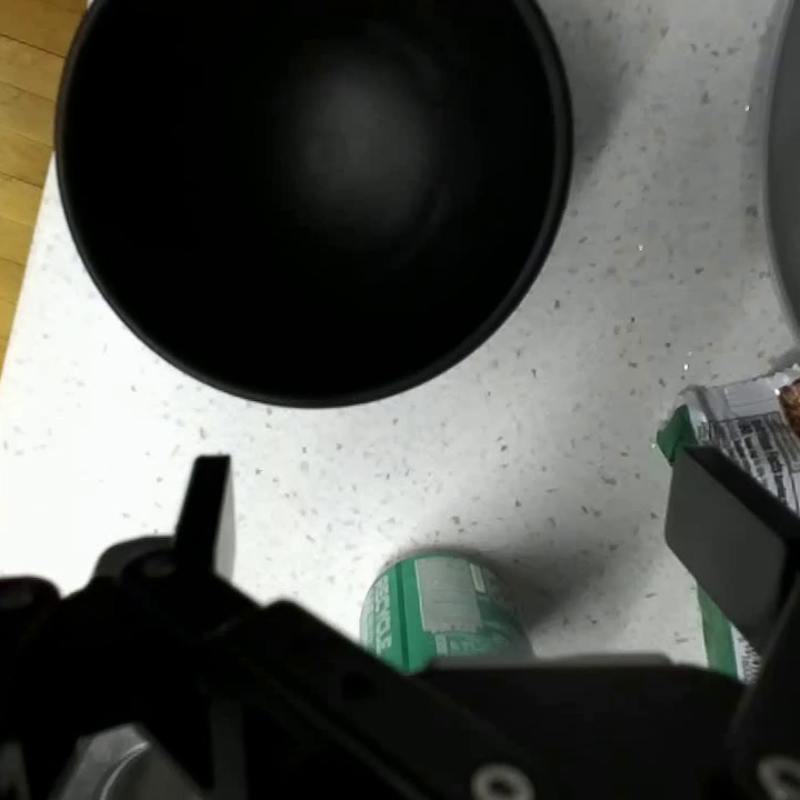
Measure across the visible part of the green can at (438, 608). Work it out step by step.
Physical size ≈ 5.0 cm
Edges: (360, 617), (512, 601)
Size in the image = √((512 - 360)² + (617 - 601)²) = 153 px
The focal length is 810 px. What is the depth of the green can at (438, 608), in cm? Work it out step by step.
Depth = focal length · physical size / size in the image = 810 · 5.0 / 153 = 26.5 cm
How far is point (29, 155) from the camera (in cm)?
112.9
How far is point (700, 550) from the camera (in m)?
0.145
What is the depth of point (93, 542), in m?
0.299
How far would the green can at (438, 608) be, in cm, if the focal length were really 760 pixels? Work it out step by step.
Depth = focal length · physical size / size in the image = 760 · 5.0 / 153 = 24.8 cm
